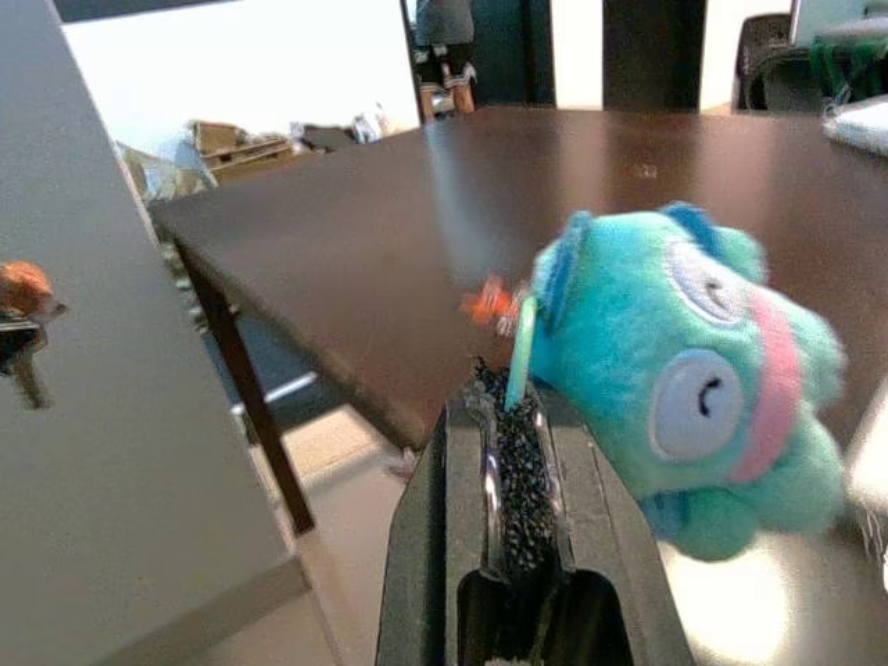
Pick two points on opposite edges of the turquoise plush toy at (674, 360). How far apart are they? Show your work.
Actual span ≈ 8.1 cm
Endpoints: (546, 247), (840, 507)
Span in the image = √((840 - 546)² + (507 - 247)²) = 392 px
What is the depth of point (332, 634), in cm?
96.6
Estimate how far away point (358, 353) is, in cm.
33.9
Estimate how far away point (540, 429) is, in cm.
9.2
